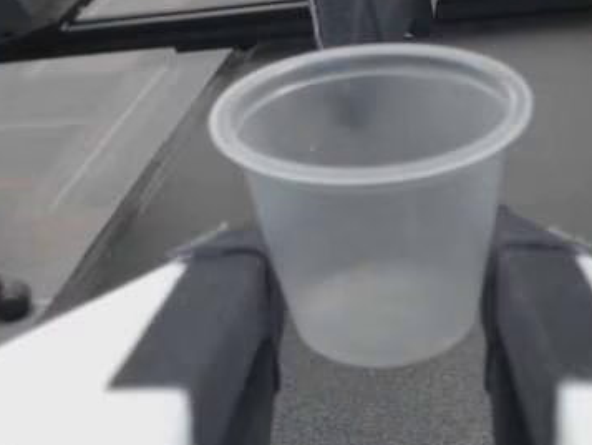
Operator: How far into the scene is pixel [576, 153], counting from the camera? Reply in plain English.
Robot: The image puts pixel [576, 153] at a depth of 18.7 inches.
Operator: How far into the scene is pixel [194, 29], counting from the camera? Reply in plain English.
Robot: The image puts pixel [194, 29] at a depth of 25.9 inches.
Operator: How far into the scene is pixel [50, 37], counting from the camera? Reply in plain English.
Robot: The image puts pixel [50, 37] at a depth of 27.4 inches.
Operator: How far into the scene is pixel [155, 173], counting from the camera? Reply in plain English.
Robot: The image puts pixel [155, 173] at a depth of 21.4 inches.
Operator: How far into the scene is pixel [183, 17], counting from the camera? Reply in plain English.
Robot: The image puts pixel [183, 17] at a depth of 26.0 inches.
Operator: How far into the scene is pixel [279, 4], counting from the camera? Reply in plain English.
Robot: The image puts pixel [279, 4] at a depth of 25.1 inches.
